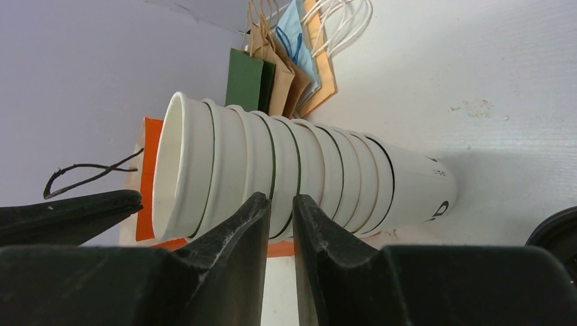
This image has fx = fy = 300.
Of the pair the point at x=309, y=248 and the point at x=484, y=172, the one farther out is the point at x=484, y=172.
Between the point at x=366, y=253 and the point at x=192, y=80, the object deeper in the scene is the point at x=192, y=80.
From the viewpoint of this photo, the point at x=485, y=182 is 263 mm away.
